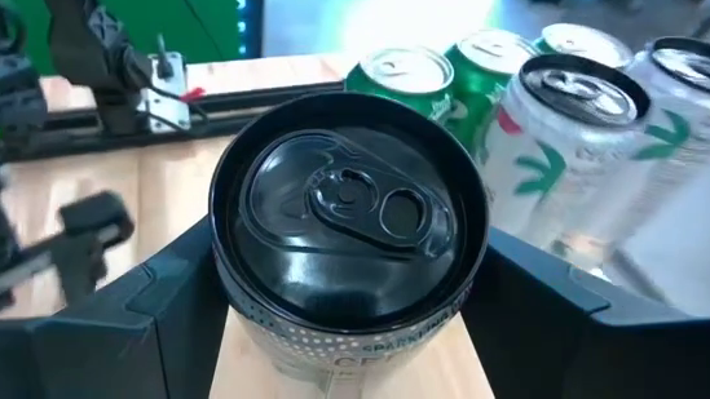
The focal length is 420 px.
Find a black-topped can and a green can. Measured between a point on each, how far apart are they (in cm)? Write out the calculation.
Black-topped can: at (348, 207), depth ≈ 8.2 cm
Green can: at (404, 74), depth ≈ 23.6 cm
Gap across the image ≈ 7.5 cm
Depth gap = 23.6 − 8.2 = 15.4 cm
Distance = √(gap across the image² + depth gap²) = √(7.5² + 15.4²) = 17.1 cm
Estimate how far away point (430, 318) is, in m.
0.075
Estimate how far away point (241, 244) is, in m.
0.081
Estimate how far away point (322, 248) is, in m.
0.080
